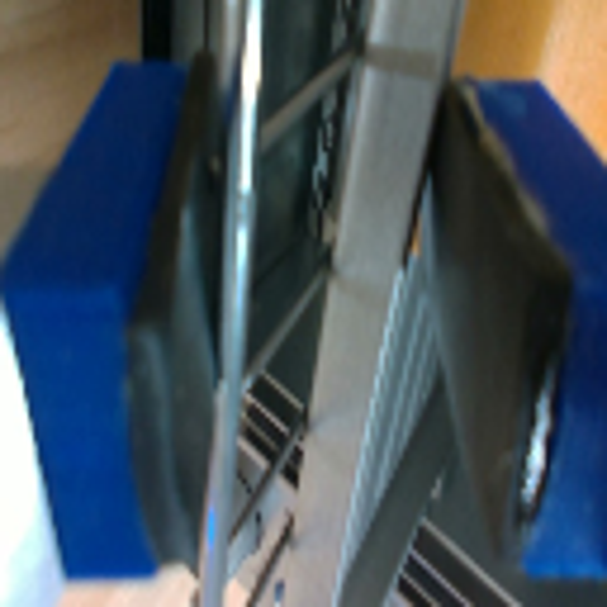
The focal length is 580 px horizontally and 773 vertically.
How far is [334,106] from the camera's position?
0.972 feet

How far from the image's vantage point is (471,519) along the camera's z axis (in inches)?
9.13

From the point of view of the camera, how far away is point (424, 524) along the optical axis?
8.99 inches

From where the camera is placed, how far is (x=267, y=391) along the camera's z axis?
26.5 centimetres

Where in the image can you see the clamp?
[320,334]

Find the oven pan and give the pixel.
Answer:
[358,334]
